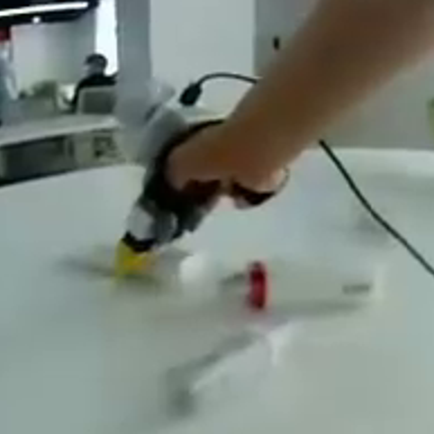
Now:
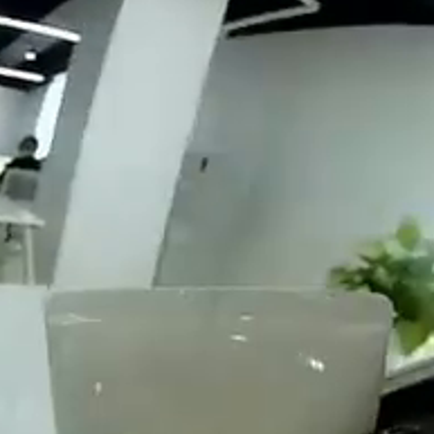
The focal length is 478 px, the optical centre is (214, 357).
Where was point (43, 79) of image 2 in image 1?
[88, 5]
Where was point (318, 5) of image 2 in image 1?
out of view
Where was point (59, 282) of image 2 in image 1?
hidden
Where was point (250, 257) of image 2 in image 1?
[342, 125]
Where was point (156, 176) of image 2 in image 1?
[231, 62]
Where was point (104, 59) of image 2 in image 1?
out of view
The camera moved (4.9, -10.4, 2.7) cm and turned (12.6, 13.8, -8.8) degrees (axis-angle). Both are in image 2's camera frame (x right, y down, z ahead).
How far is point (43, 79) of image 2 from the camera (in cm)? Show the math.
Same point in image 1: (88, 5)
Lens distortion: too large to triangulate
Depth by eye ~ 467.5 cm
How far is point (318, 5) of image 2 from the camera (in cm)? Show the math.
Same point in image 1: out of view, so can't triangulate
Depth by eye ~ 253.6 cm
